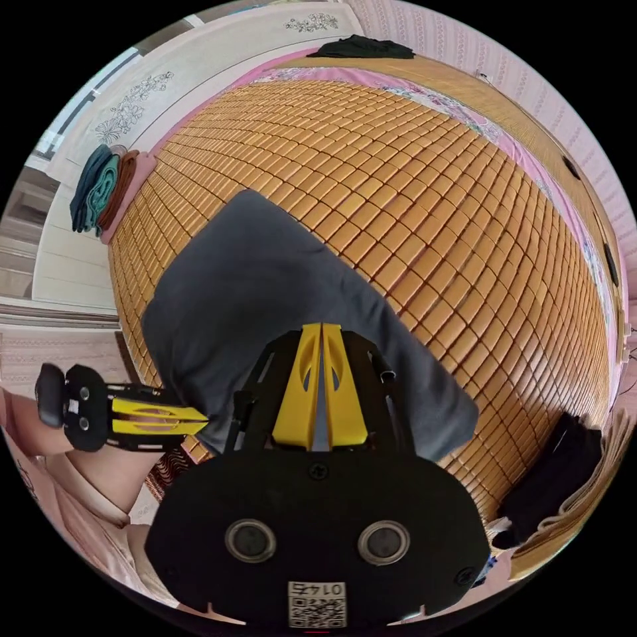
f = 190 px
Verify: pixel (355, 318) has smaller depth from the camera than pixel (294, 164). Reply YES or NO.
YES

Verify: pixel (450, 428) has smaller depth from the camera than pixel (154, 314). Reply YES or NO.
YES

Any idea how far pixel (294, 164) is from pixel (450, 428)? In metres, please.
approximately 0.426 metres

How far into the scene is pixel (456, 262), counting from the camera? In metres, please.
approximately 0.183 metres

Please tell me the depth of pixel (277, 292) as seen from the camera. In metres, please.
approximately 0.207 metres

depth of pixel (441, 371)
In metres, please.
approximately 0.176 metres

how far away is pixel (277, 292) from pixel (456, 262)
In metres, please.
approximately 0.220 metres

